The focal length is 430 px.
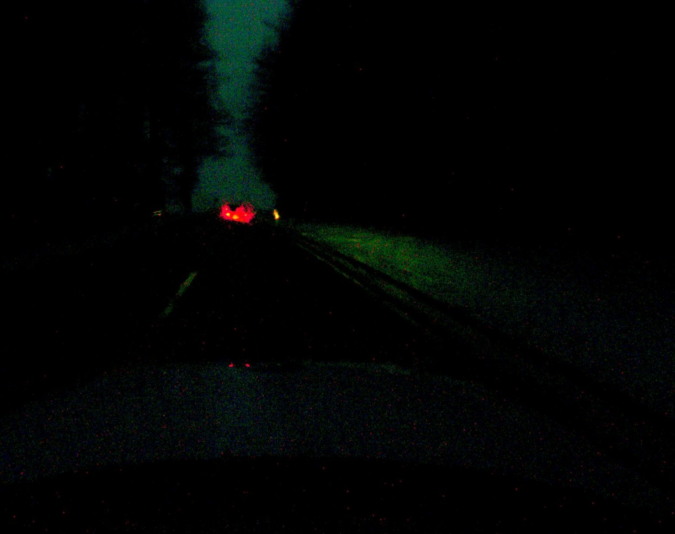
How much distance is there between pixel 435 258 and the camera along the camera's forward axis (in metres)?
10.1

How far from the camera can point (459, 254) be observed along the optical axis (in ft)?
32.3

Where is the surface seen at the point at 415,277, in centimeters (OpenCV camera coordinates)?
(140, 17, 839)

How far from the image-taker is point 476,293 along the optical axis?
7133 millimetres

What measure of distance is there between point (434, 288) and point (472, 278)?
30.4 inches

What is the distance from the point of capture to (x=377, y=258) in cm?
1120

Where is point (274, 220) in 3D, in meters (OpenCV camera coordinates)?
(-3.99, -2.86, 27.53)

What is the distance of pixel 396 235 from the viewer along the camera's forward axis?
15.2 meters

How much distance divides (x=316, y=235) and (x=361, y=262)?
831 centimetres

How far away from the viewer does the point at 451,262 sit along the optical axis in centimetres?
949

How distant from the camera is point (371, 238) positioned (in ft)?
50.4

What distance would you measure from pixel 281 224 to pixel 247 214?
3.29 meters

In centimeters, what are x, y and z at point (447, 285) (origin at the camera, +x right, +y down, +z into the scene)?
(182, 27, 782)

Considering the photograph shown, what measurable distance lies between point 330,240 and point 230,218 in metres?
14.1

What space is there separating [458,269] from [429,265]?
956 millimetres

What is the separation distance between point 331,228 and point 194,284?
47.4ft

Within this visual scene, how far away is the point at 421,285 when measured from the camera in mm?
7847

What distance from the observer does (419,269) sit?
9.51 m
